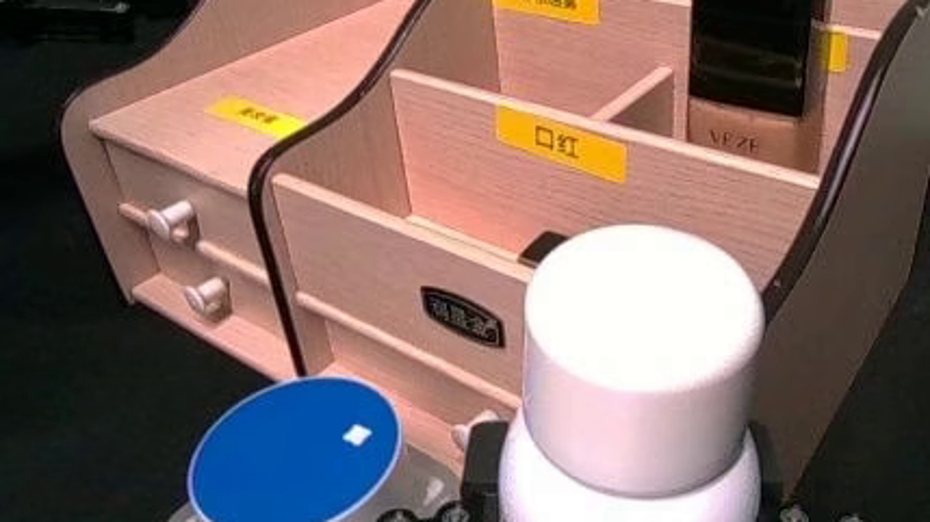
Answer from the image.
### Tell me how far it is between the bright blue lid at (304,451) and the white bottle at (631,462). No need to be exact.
5 in

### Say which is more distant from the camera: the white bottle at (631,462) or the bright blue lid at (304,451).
the bright blue lid

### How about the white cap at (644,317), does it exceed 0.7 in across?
yes

